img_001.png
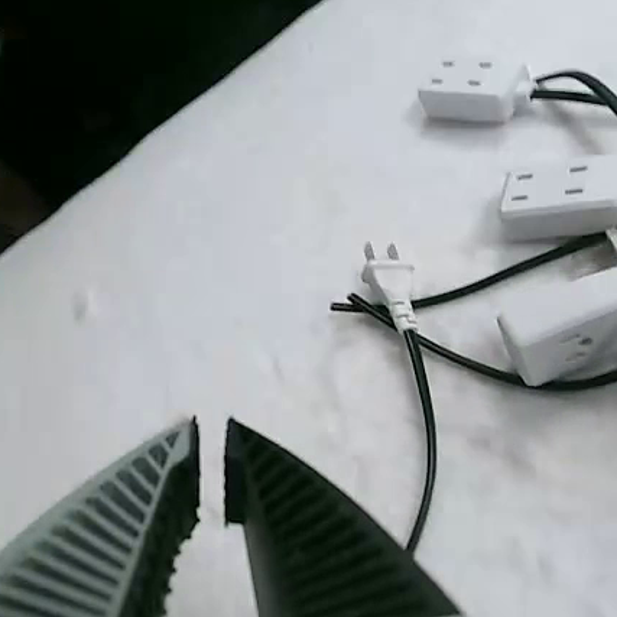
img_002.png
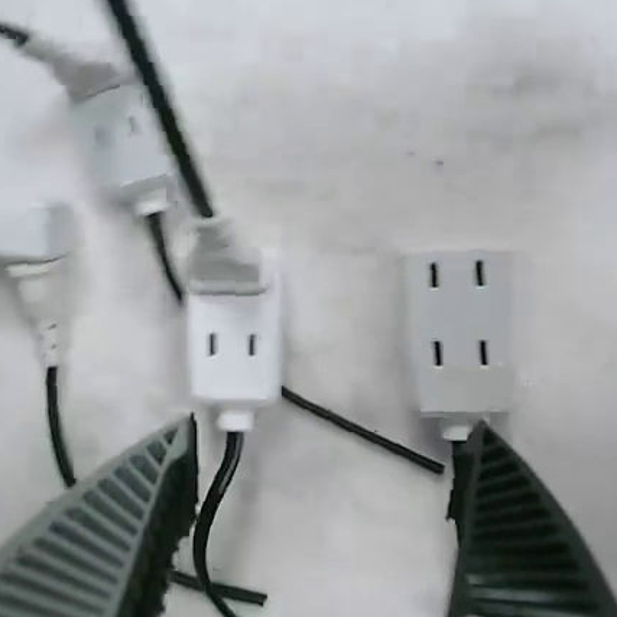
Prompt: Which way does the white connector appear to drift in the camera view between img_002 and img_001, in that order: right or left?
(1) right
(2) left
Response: 1

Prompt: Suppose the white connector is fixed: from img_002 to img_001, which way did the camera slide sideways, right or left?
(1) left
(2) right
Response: 1

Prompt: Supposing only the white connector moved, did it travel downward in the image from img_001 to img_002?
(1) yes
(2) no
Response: 1

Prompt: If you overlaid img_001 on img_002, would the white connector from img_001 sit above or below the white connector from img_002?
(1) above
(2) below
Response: 1

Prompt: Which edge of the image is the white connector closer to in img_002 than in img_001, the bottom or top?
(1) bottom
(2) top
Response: 1

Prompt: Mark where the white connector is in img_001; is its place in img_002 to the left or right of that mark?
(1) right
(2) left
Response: 2

